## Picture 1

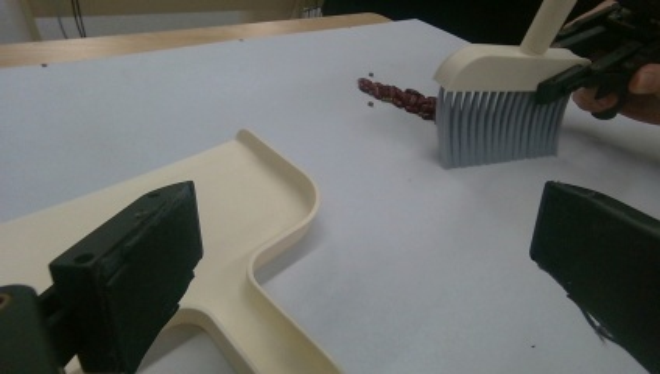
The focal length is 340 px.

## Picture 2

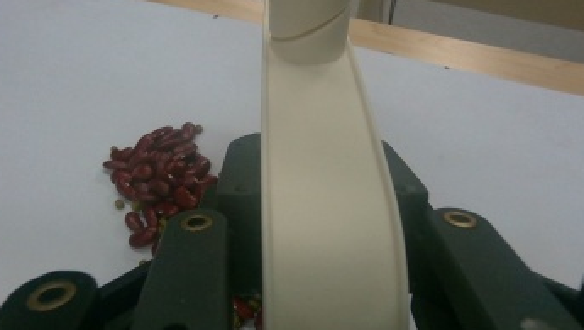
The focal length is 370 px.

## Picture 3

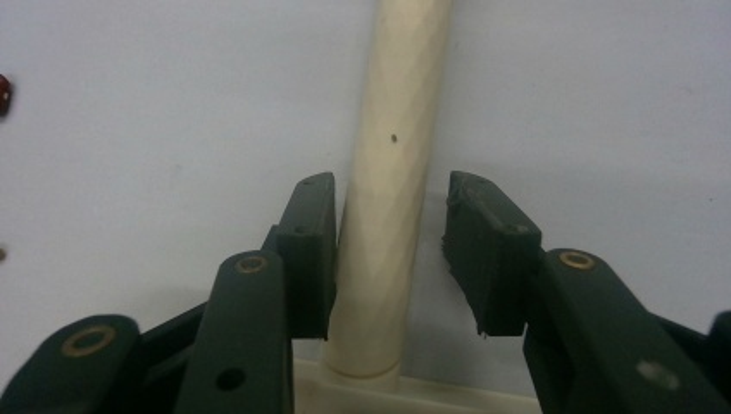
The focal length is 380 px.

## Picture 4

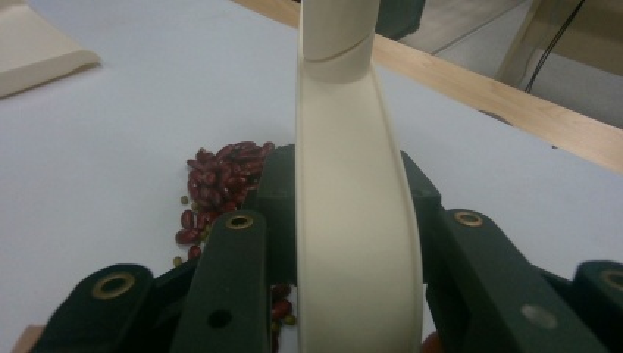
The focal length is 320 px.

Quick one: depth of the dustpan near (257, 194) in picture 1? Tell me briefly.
Around 0.220 metres.
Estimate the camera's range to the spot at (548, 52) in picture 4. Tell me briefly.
Looks like 1.107 metres.
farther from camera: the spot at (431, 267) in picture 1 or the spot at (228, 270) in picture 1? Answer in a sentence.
The spot at (431, 267) in picture 1 is farther.
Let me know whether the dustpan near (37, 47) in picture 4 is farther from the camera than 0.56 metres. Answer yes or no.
no
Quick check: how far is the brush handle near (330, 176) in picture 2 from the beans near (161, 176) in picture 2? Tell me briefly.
Just about 0.126 metres.
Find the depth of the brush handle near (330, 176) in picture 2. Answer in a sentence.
I'd say 0.075 metres.
